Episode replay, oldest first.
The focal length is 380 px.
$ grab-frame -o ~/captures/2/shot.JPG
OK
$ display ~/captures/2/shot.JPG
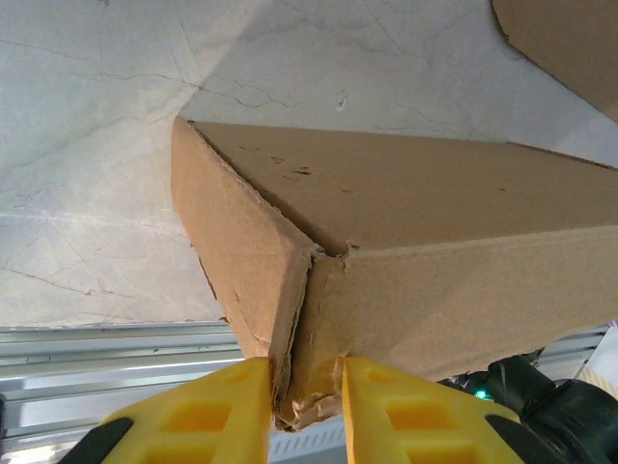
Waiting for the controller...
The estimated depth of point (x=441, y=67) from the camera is 10.3 inches.
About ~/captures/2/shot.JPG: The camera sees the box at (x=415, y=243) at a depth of 3.5 inches.
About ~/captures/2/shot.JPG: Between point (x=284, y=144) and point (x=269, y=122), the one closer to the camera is point (x=284, y=144).
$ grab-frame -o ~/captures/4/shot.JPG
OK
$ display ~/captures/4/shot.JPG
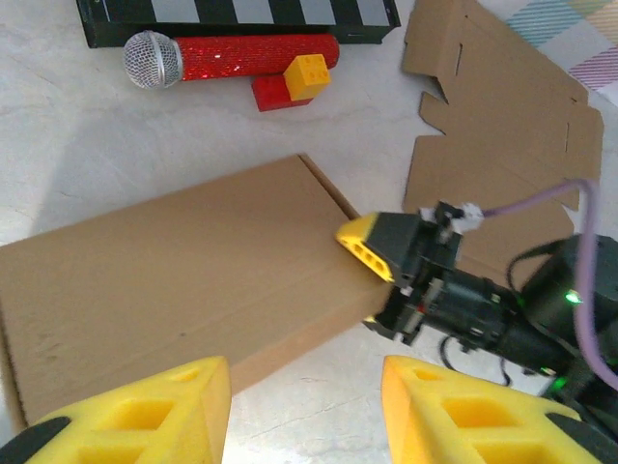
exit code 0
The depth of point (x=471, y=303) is 11.8 inches.
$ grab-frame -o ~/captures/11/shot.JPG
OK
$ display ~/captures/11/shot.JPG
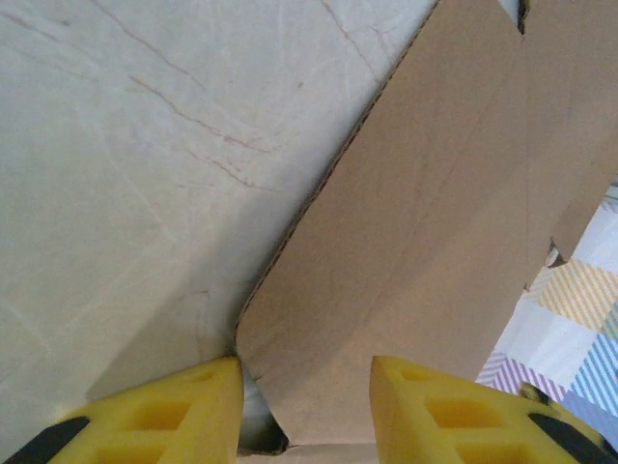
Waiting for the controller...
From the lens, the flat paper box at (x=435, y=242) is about 5.9 inches away.
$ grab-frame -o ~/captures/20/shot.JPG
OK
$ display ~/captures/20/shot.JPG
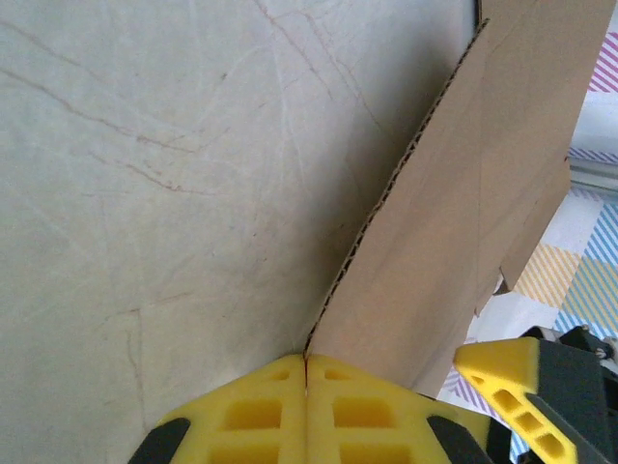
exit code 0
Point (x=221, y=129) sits 2.7 inches from the camera.
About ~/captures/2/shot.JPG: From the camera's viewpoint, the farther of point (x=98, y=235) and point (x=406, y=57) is point (x=406, y=57).
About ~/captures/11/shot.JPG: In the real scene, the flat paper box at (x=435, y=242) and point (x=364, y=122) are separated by 3.0 inches, point to point.
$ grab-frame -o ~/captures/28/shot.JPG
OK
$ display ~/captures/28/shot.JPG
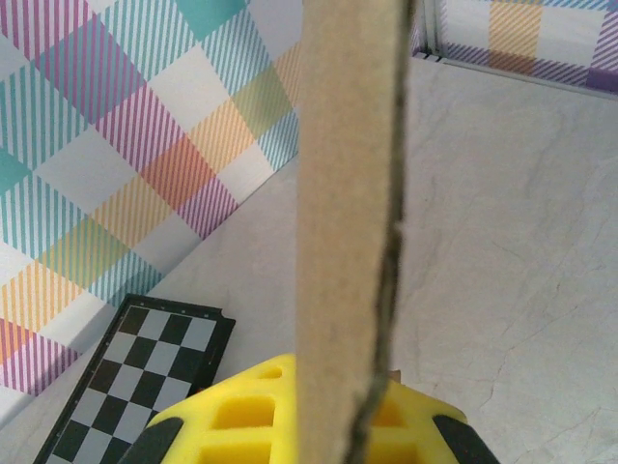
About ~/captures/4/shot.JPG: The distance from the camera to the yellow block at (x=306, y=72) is 15.2 inches.
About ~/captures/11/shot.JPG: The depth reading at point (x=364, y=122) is 3.5 inches.
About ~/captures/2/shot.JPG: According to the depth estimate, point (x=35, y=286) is 8.0 inches from the camera.
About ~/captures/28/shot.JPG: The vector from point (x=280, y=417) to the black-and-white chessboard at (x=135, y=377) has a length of 19.6 inches.
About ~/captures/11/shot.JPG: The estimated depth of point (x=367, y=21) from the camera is 3.1 inches.
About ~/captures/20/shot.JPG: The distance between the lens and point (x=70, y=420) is 2.6 inches.
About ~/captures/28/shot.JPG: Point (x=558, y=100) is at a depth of 22.3 inches.
